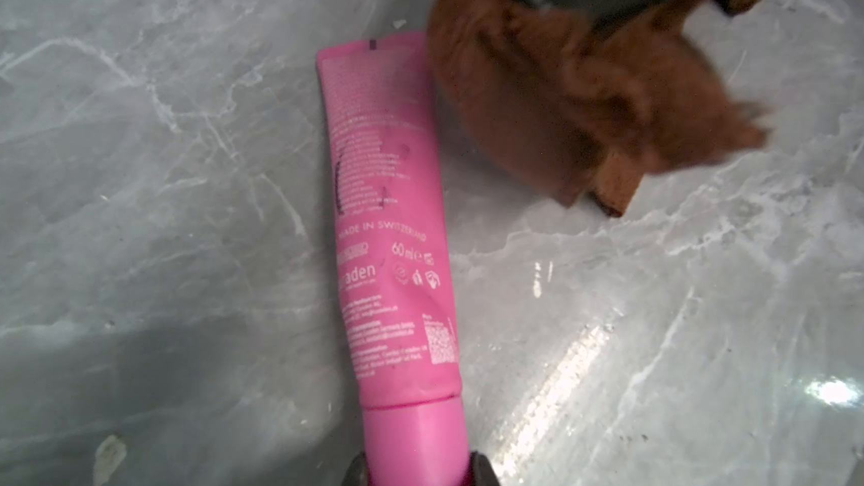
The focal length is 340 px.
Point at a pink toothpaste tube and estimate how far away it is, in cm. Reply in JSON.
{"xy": [392, 237], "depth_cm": 10.3}
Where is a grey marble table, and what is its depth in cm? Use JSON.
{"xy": [114, 185], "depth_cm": 11.9}
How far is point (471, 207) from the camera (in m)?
0.129
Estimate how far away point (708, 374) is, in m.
0.125
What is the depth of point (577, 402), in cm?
11.8
